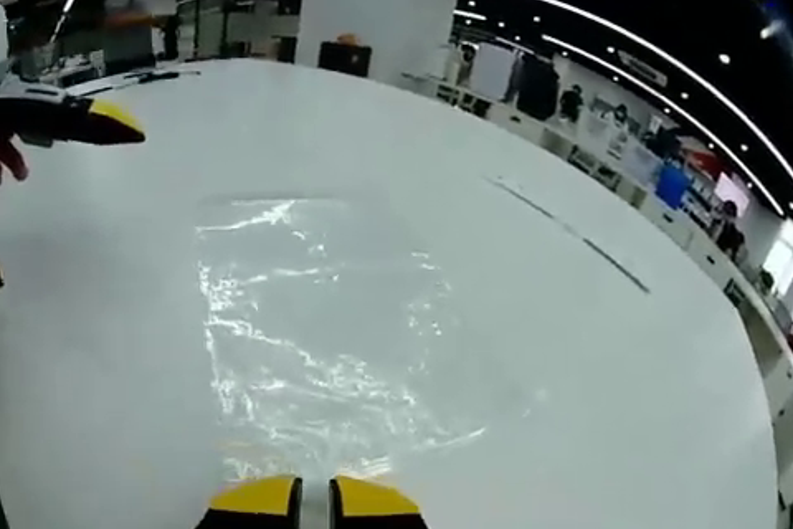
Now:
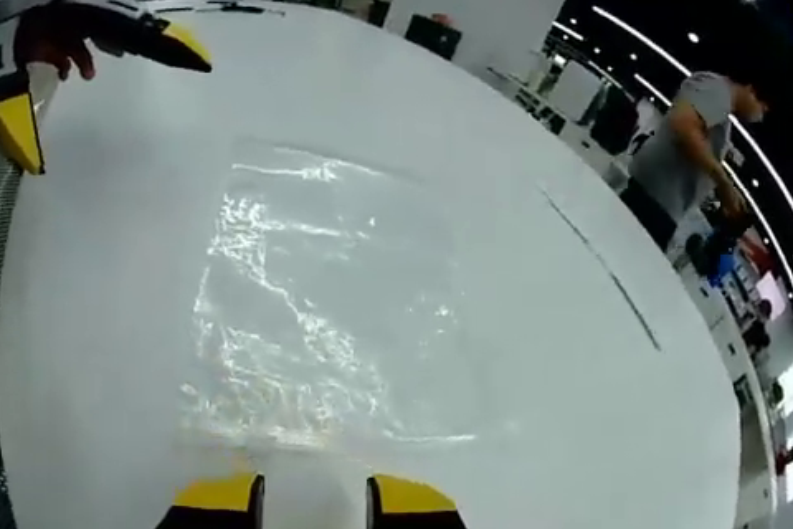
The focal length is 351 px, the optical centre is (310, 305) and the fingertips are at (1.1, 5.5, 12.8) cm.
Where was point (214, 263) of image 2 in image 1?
[207, 331]
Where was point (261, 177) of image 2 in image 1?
[227, 235]
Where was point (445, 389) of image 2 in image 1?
[468, 384]
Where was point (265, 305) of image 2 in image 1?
[274, 356]
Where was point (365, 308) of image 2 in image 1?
[362, 332]
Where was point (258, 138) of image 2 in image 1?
[212, 197]
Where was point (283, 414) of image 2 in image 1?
[333, 455]
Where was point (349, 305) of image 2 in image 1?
[346, 333]
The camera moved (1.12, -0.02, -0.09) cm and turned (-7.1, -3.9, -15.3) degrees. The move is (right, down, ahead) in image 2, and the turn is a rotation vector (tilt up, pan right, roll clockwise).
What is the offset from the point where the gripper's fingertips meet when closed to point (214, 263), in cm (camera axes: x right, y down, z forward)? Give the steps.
Same point in image 1: (207, 331)
Lens distortion: small
Without the rotation = (207, 331) rotated by (7.1, 3.9, 15.3) degrees = (235, 263)
Disparity in x = 235 − 214 = 21 px
Pixels from centre = 235 − 310 = -75 px
Depth = (focal length × move right − pixels from centre × move ahead) / disparity = (351 × 1.12 − (-75) × (-0.09)) / 21 = (393.12 − 6.75) / 21 = 386.37 / 21 = 18.4 cm
Right of the camera ≈ -5.2 cm
Down from the camera ≈ -2.3 cm
Offset = (right, down, depth) − fingertips = (-5.2, -2.3, 18.4) − (1.1, 5.5, 12.8) = (-6.3, -7.8, 5.6) cm
Between the fingers? no
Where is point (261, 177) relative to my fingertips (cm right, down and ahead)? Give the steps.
Same point in image 1: (227, 235)
Lens distortion: small
Without the rotation = (227, 235) rotated by (7.1, 3.9, 15.3) degrees = (277, 173)
Disparity in x = 277 − 261 = 16 px
Pixels from centre = 277 − 310 = -33 px
Depth = (focal length × move right − pixels from centre × move ahead) / disparity = (351 × 1.12 − (-33) × (-0.09)) / 16 = (393.12 − 2.97) / 16 = 390.15 / 16 = 24.4 cm
Right of the camera ≈ -3.5 cm
Down from the camera ≈ -9.4 cm
Offset = (right, down, depth) − fingertips = (-3.5, -9.4, 24.4) − (1.1, 5.5, 12.8) = (-4.6, -14.9, 11.6) cm
Between the fingers? no
